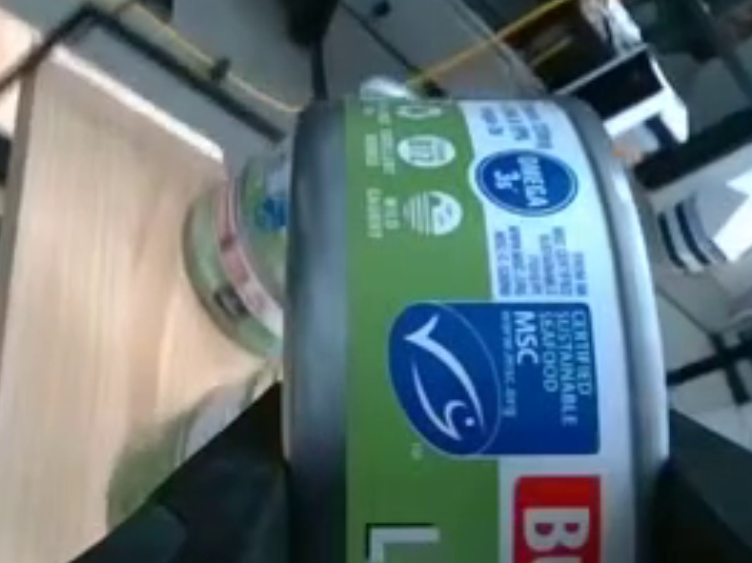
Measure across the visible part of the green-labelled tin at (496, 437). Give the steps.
True span ~ 3.4 cm
Endpoints: (287, 437), (661, 437)
Apparent span = 661 - 287 = 374 px
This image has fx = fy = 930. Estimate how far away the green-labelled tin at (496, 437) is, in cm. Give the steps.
Distance from the camera = focal length * true span / apparent span = 930 * 3.4 / 374 = 8.5 cm
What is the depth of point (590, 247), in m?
0.090
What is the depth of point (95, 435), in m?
0.301
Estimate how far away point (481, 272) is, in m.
0.088
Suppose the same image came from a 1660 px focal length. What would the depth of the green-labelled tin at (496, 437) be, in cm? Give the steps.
Distance from the camera = focal length * true span / apparent span = 1660 * 3.4 / 374 = 15.1 cm
